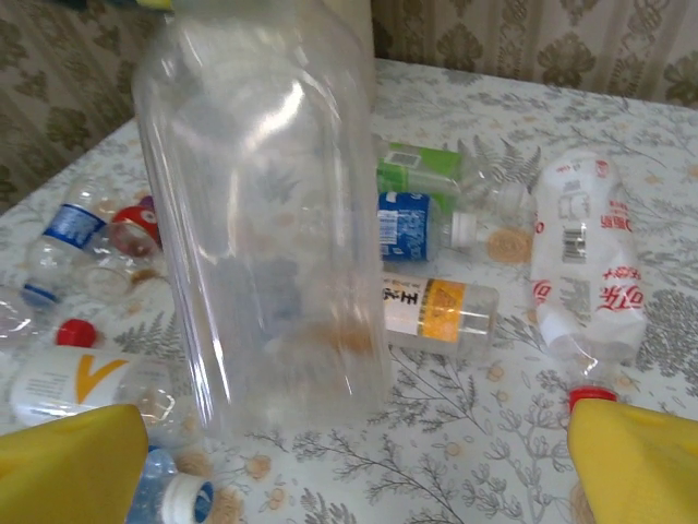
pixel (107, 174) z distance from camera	60.5 centimetres
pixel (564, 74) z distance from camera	54.3 centimetres
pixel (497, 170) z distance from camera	46.6 centimetres
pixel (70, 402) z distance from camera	31.0 centimetres
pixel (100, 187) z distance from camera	49.8 centimetres
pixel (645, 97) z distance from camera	51.2 centimetres
